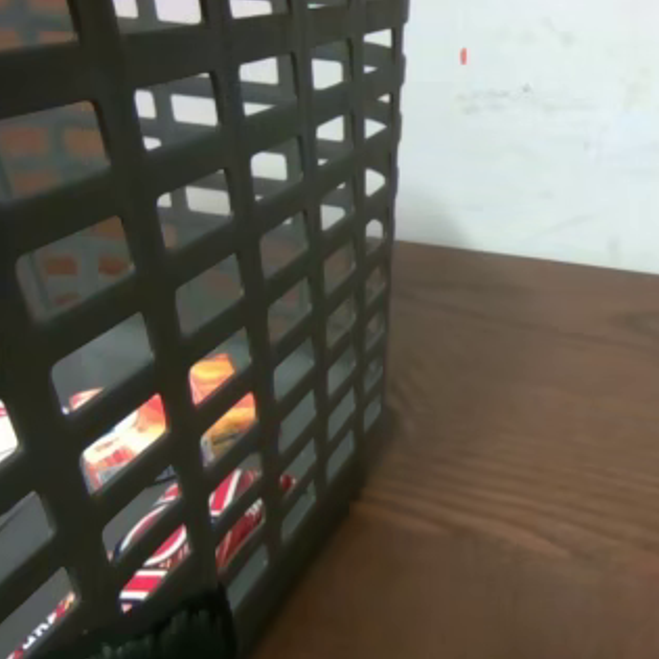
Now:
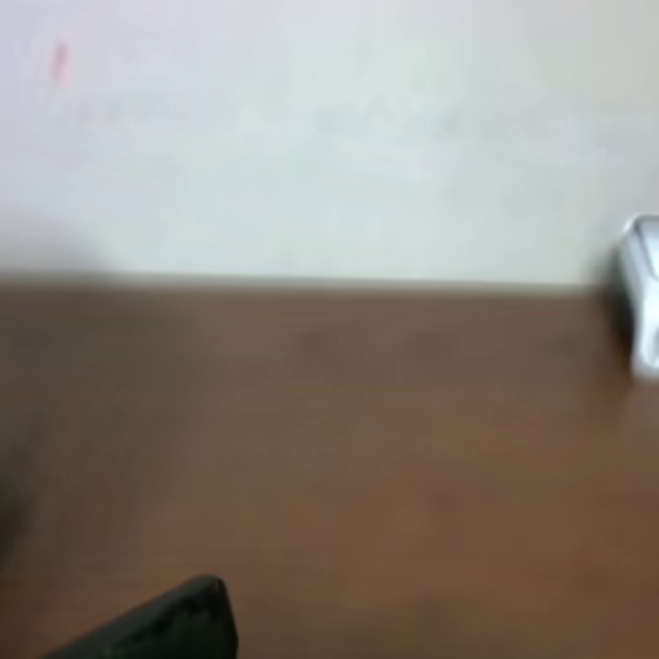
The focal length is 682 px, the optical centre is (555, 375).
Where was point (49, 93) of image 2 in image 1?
[451, 89]
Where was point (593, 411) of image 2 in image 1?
out of view
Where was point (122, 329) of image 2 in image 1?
[474, 294]
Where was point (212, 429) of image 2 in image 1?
[545, 388]
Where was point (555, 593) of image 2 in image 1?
out of view
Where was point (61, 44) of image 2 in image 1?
[468, 48]
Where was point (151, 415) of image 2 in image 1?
[496, 367]
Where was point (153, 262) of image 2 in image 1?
[502, 241]
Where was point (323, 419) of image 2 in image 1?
[643, 395]
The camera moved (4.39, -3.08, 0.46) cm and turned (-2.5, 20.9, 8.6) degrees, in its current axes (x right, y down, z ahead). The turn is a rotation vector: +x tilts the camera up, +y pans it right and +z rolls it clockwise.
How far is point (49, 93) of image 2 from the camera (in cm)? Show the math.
Match in image 1: (451, 89)
Lens distortion: too large to triangulate
Estimated depth ≈ 48.0 cm
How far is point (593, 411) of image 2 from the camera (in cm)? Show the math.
Match in image 1: out of view, so can't triangulate
Estimated depth ≈ 48.4 cm
